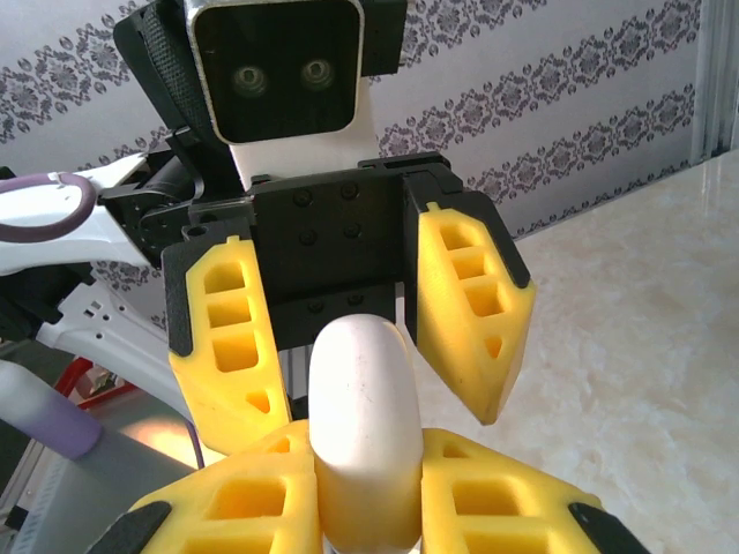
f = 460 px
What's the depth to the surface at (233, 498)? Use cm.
Around 7.1 centimetres.
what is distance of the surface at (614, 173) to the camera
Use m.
Around 0.772 metres.
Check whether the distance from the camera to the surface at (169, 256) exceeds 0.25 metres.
No.
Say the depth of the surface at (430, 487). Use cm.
Around 7.0 centimetres.
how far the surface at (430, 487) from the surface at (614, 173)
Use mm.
Around 842 millimetres.
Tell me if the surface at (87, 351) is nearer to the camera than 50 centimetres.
Yes.
